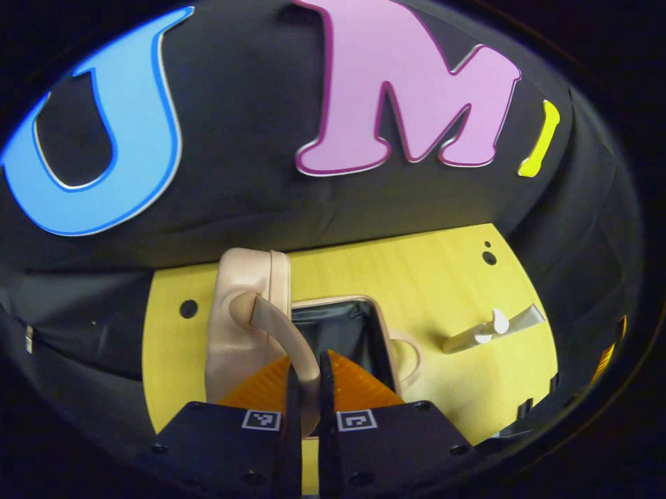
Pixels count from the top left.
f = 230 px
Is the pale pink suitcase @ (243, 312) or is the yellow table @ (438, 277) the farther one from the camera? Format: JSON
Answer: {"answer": "yellow table"}
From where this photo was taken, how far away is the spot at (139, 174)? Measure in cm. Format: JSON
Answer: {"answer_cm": 16.5}
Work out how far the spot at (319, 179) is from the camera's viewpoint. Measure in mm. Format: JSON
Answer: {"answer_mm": 287}
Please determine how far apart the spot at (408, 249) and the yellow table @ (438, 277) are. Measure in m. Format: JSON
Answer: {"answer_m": 0.116}
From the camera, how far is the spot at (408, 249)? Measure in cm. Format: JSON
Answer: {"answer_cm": 57.0}
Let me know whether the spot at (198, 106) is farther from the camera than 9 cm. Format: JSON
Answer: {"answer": true}
